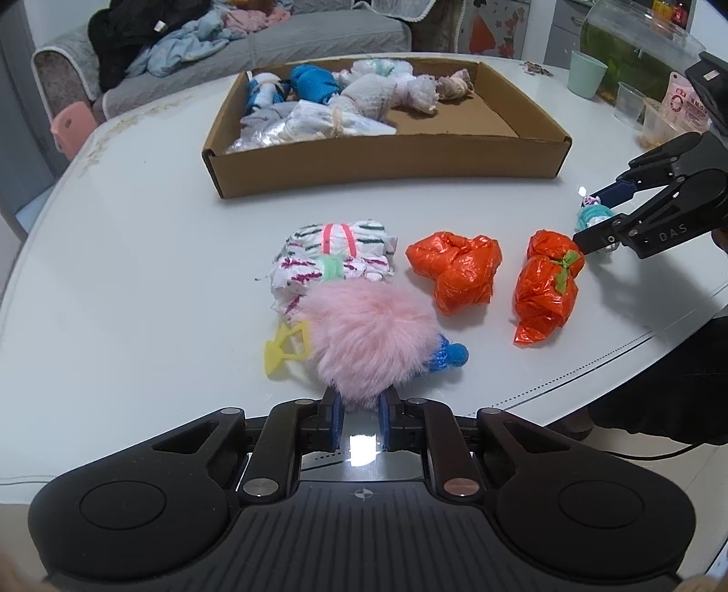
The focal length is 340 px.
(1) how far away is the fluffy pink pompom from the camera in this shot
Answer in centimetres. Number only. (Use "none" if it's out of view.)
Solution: 13.9
